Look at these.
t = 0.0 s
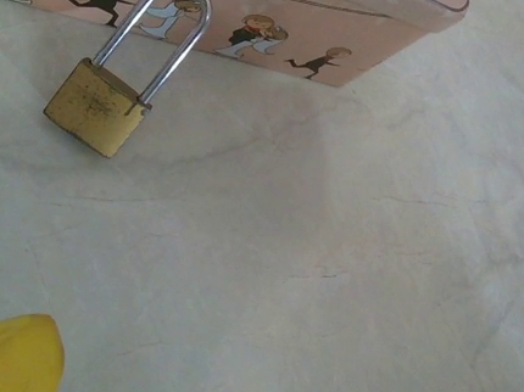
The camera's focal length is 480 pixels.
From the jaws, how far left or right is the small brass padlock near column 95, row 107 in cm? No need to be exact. 7 left
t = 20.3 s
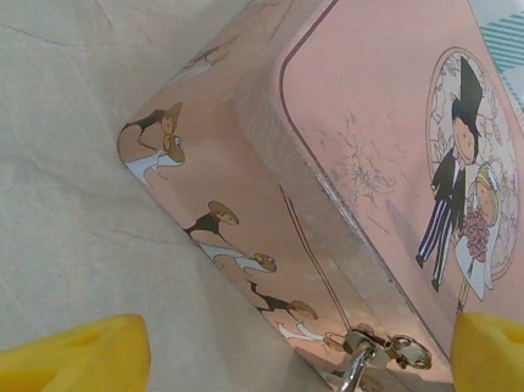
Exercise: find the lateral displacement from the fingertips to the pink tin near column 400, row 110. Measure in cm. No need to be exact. 4 right
